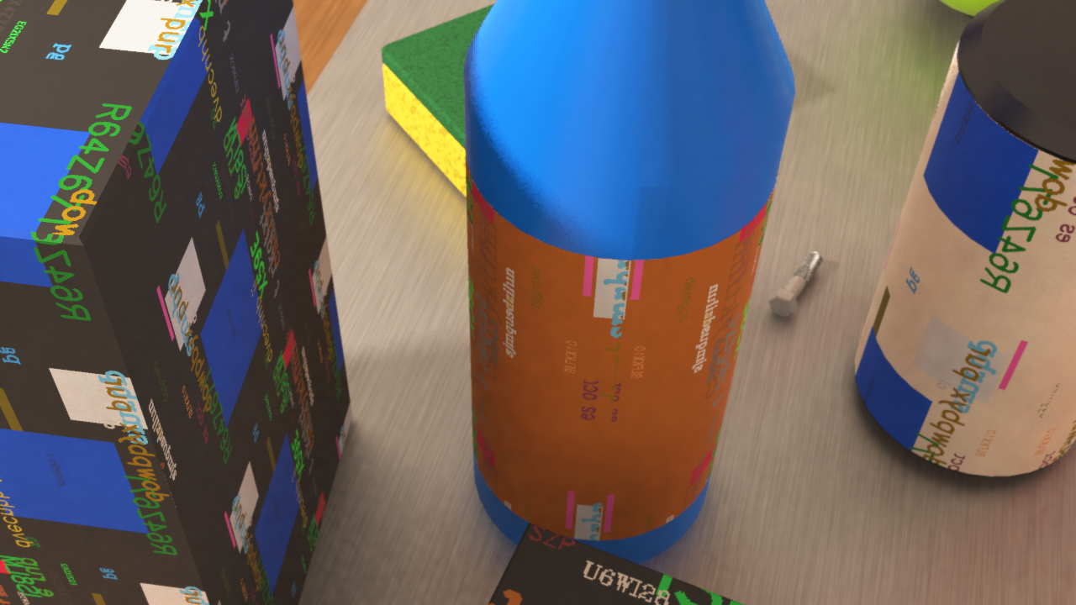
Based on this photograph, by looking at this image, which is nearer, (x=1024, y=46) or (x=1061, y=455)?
(x=1024, y=46)

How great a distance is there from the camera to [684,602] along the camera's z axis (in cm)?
26.0

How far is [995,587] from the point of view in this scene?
33.4cm

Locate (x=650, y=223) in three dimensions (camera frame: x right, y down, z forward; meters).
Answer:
(0.021, -0.015, 0.239)

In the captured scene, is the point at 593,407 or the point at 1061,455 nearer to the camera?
the point at 593,407

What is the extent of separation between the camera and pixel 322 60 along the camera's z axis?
1529 mm

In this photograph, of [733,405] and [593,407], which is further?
[733,405]

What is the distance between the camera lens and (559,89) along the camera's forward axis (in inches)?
9.00

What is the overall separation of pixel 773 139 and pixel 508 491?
126 mm

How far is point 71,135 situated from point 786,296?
250 mm

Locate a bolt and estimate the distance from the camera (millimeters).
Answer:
(794, 286), 395 millimeters

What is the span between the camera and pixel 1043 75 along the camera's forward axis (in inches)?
11.09

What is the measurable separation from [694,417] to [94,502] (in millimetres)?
135

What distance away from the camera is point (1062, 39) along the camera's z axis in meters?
0.290

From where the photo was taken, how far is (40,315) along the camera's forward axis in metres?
0.187

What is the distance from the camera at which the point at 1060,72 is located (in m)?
0.282

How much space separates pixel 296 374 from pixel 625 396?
0.077 m

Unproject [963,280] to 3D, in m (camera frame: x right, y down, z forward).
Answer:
(0.103, -0.005, 0.308)
